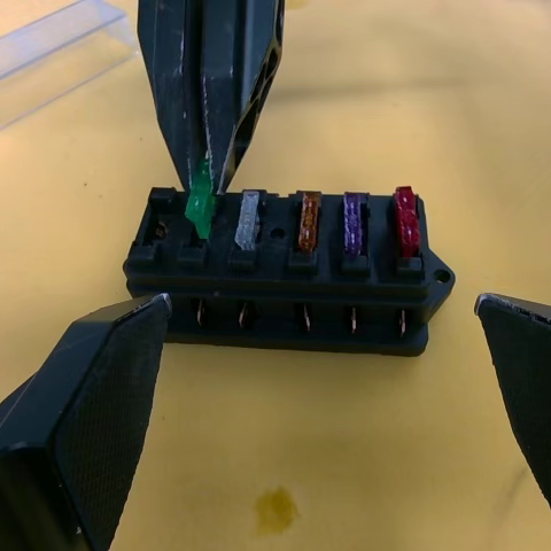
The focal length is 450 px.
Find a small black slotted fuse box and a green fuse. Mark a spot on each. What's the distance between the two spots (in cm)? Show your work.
Small black slotted fuse box: pixel (303, 270), depth ≈ 12.8 cm
Green fuse: pixel (202, 200), depth ≈ 12.2 cm
Offset across the image ≈ 3.3 cm
Depth offset = 12.8 − 12.2 = 0.6 cm
Total distance = √(offset across the image² + depth offset²) = √(3.3² + 0.6²) = 3.4 cm
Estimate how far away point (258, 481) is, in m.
0.12
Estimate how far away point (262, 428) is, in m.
0.13
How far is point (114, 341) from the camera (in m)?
0.07
